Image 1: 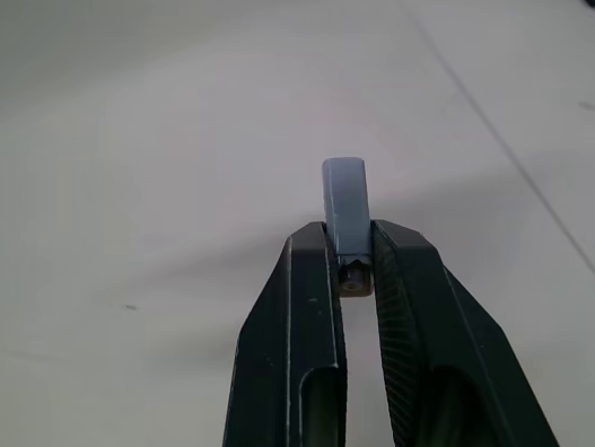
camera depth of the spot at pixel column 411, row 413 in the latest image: 0.065 m
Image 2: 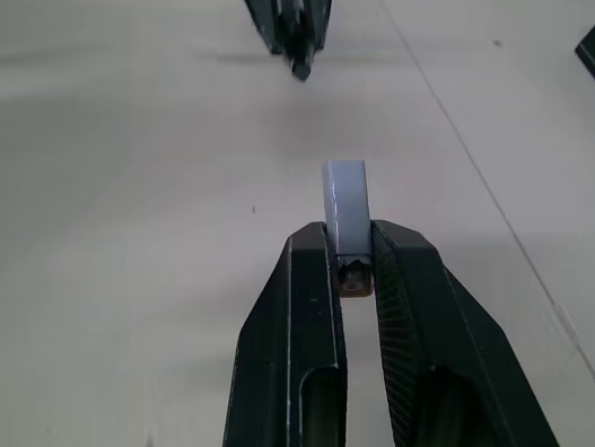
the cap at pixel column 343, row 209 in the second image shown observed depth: 0.096 m
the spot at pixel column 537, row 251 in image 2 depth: 0.258 m
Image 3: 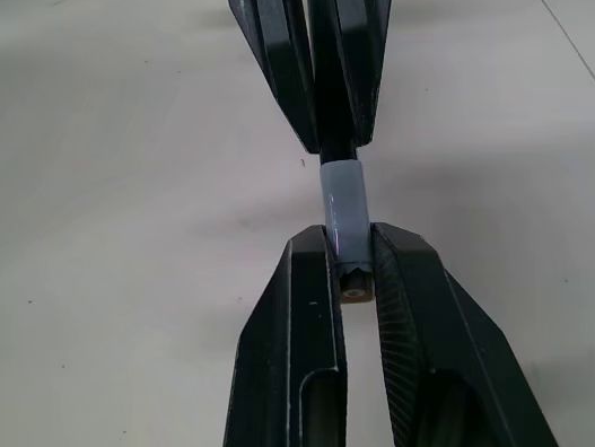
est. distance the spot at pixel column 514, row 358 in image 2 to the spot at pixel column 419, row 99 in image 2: 0.274 m
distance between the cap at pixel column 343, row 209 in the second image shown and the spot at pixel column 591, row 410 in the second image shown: 0.194 m
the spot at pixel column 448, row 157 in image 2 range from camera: 0.286 m
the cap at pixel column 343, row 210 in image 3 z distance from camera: 0.096 m
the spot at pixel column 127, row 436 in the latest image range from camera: 0.142 m
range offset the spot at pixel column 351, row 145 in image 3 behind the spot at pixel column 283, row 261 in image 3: 0.023 m
